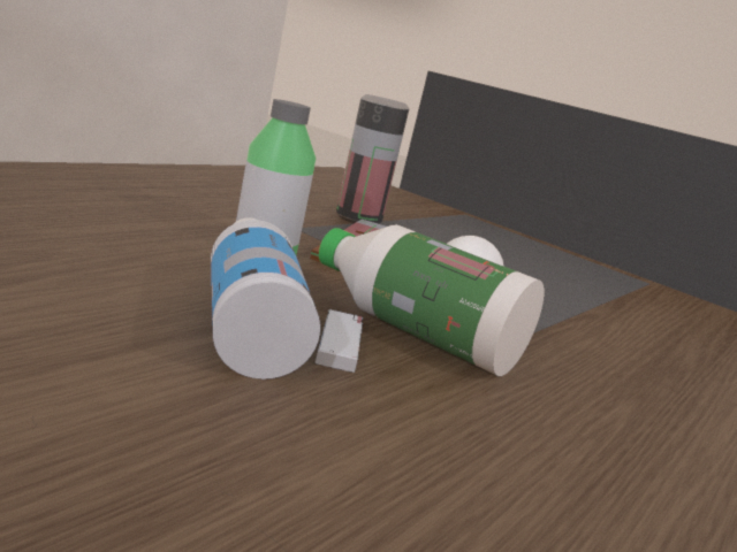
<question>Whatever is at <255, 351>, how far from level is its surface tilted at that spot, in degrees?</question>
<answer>~90°</answer>
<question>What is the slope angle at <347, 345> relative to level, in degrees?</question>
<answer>~0°</answer>
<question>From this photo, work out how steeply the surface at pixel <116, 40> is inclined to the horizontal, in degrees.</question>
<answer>~90°</answer>
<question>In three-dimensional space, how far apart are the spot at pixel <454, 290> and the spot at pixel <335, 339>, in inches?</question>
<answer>~3 inches</answer>
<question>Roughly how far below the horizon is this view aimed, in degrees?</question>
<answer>~18°</answer>
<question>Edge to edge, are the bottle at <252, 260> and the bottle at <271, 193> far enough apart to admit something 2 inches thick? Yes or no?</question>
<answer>no</answer>
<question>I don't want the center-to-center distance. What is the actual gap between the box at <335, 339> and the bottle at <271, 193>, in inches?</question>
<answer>~4 inches</answer>
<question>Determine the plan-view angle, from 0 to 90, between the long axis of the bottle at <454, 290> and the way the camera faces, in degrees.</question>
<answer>~59°</answer>
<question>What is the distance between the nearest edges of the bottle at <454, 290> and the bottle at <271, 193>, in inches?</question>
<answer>~2 inches</answer>
